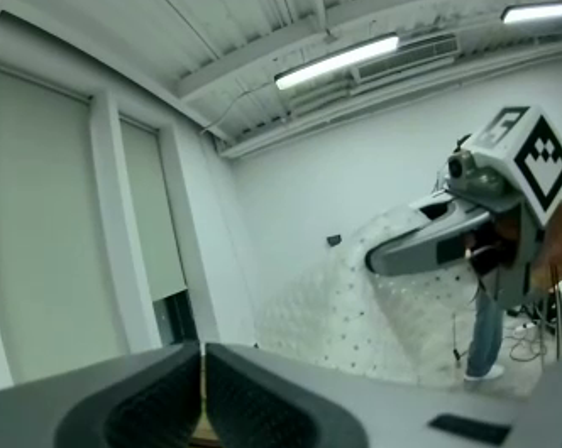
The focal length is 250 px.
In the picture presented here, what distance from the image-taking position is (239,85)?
8.100 ft

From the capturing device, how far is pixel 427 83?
2.833m

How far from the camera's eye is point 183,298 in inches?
85.59

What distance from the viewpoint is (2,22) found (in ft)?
1.944

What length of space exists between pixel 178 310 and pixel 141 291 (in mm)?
932

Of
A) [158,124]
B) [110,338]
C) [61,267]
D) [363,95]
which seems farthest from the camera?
[363,95]

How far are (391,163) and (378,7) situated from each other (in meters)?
1.890

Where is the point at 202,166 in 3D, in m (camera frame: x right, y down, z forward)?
(-0.837, -0.637, 2.651)

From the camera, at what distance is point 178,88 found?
80.38 inches

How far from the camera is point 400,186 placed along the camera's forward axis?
325.3cm

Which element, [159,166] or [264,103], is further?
[264,103]

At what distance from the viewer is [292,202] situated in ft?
11.431

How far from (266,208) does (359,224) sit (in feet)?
4.026

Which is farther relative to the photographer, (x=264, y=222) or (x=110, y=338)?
(x=264, y=222)

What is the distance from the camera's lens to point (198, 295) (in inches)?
84.89

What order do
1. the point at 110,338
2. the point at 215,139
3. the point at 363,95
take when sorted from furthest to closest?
the point at 215,139 > the point at 363,95 > the point at 110,338

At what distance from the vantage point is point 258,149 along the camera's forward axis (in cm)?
356.8

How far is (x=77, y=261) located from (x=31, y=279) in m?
0.299

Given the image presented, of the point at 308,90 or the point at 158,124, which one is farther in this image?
the point at 308,90

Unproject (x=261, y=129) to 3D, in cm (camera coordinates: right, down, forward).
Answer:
(-22.7, -129.2, 338.9)

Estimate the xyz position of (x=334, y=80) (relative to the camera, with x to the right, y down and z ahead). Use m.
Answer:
(0.718, -1.728, 2.966)

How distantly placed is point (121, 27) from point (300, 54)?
1.678m

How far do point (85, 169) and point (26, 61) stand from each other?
776 millimetres
